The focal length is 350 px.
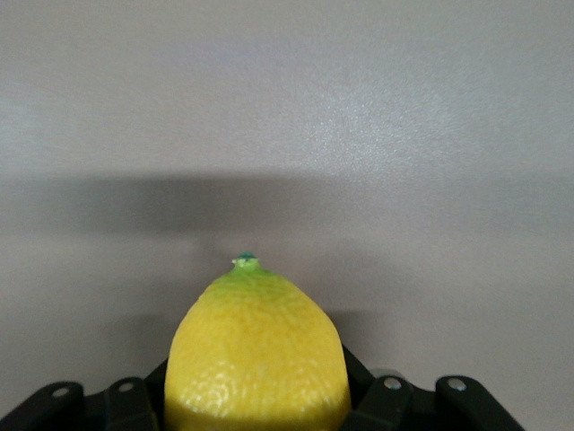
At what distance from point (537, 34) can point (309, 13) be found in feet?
0.351

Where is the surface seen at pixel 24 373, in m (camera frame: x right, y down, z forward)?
(-0.142, 0.084, 0.185)

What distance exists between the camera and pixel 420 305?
18.1 cm

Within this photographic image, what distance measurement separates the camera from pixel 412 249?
17.6 cm

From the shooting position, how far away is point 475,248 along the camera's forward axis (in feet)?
0.578

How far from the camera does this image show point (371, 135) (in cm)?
16.8

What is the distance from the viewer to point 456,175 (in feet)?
0.560

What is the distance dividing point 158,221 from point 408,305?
0.135 metres

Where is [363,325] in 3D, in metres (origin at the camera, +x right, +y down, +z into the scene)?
(0.039, 0.057, 0.182)

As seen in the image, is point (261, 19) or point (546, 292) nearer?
point (261, 19)

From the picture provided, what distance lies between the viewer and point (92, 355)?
18.4 cm

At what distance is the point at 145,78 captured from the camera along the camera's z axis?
0.536 feet

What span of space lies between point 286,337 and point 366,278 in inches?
3.51

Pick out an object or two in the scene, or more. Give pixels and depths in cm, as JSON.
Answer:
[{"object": "lemon", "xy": [258, 356], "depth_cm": 9.3}]

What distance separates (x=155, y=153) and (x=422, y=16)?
0.142 metres

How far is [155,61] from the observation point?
16.2cm
